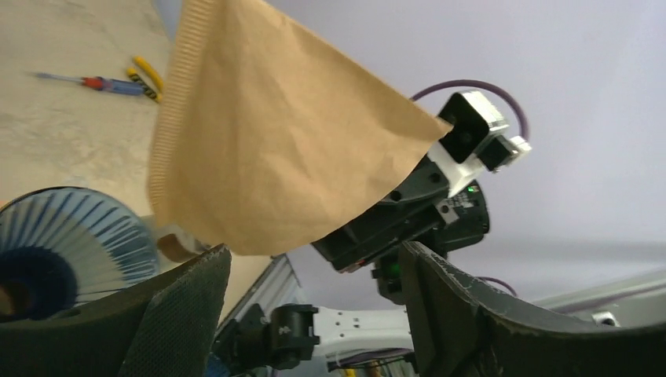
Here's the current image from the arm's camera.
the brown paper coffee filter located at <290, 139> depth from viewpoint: 13cm
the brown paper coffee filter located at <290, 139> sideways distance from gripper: 1cm left
